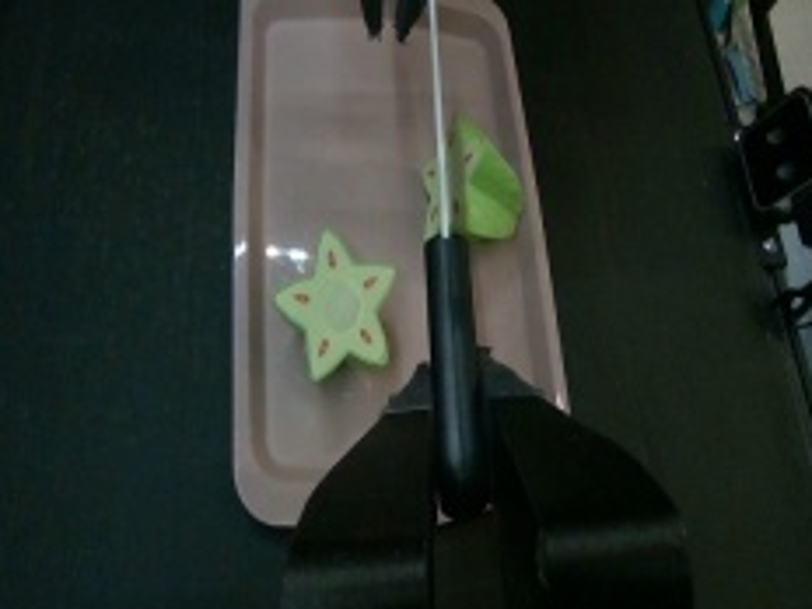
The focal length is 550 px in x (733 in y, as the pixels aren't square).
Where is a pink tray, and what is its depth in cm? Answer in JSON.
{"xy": [278, 61], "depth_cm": 28.3}
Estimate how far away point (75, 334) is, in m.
0.227
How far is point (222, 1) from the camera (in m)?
0.290
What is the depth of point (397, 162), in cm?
28.2
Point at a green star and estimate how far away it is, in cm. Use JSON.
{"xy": [341, 306], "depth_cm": 22.4}
